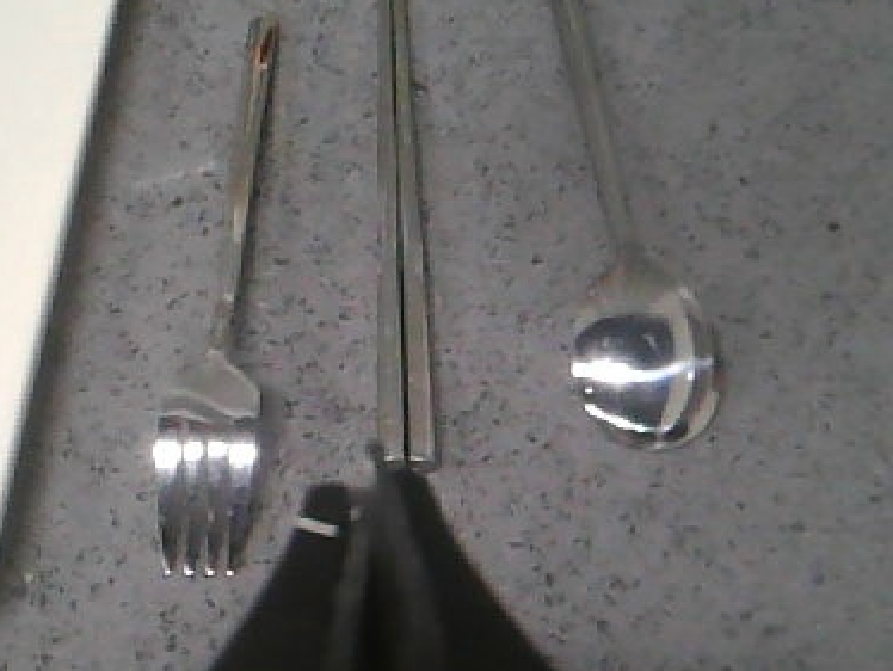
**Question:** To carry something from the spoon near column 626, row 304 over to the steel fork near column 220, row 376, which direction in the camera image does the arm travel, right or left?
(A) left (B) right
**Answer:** A

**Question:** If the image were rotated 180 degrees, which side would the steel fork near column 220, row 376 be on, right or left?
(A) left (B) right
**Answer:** B

